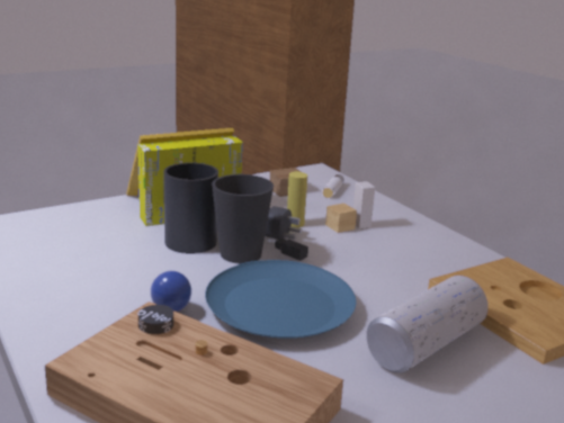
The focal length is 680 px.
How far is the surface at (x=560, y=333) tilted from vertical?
90°
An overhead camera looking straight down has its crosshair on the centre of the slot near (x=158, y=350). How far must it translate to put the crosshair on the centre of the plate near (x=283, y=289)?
7 in
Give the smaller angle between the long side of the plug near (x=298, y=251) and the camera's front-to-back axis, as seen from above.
53°
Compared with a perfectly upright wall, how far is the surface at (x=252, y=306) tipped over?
90°
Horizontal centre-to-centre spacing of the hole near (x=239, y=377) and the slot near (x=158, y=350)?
3 in
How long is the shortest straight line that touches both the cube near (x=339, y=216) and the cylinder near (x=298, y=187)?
1 in
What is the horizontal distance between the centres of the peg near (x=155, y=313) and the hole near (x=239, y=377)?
4 in
